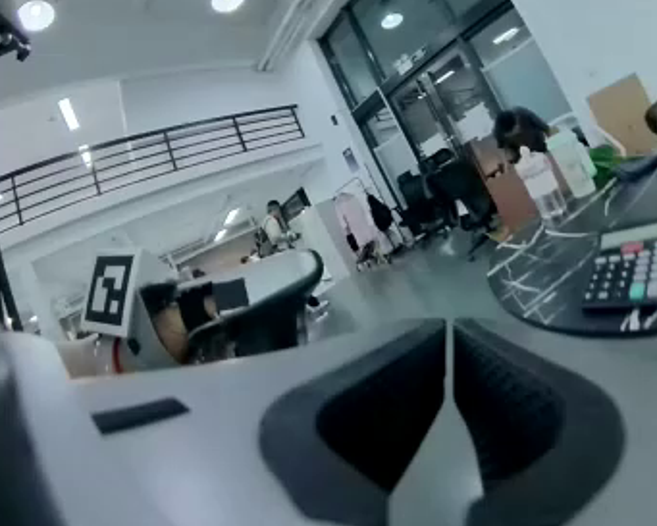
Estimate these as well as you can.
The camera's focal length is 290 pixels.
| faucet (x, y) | faucet not visible |
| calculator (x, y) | (630, 266) |
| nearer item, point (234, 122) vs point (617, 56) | point (617, 56) |
